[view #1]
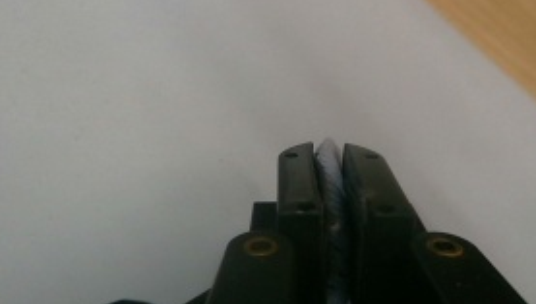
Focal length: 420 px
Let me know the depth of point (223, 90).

165mm.

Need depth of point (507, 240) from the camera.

149mm.

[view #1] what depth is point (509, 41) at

207mm.

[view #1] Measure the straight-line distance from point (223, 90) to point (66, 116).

58mm.

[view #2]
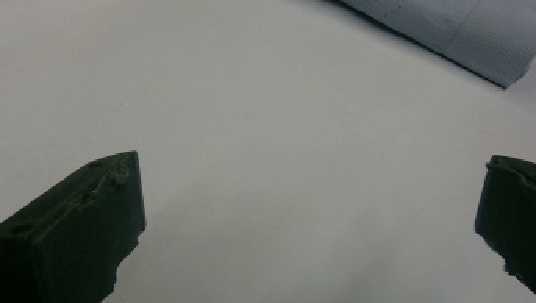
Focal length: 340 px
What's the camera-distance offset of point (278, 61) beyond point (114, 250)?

180mm.

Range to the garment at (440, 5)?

256mm.

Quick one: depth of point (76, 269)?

64mm.

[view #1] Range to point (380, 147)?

160mm.

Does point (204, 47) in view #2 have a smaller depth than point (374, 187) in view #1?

No.

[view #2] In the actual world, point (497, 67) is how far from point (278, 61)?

162mm.

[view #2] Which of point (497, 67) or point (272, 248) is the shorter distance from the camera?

Point (272, 248).

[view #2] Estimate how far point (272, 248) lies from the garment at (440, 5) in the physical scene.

226mm.

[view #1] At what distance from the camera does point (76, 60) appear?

166mm.

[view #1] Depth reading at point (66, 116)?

157mm.

